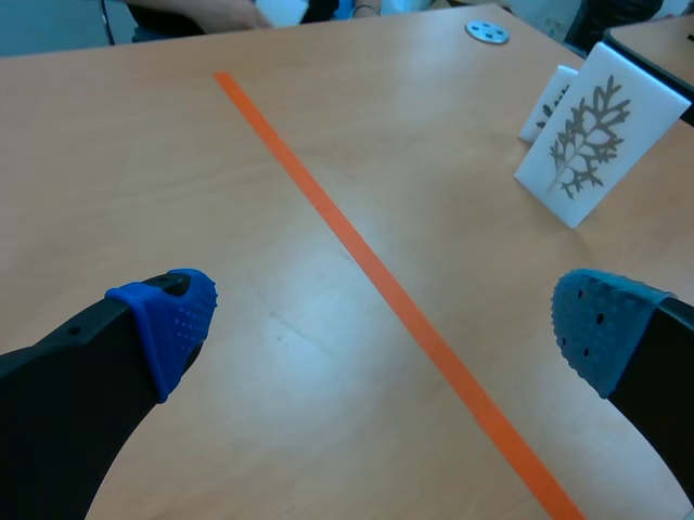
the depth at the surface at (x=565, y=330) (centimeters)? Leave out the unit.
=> 9.8
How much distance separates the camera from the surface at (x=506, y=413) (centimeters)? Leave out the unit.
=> 30.5
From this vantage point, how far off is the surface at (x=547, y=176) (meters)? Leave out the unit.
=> 0.448
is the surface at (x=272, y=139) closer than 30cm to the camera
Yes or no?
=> No.
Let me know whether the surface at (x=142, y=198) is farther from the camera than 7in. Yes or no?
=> Yes.
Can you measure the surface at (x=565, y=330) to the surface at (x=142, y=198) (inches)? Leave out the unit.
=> 14.5
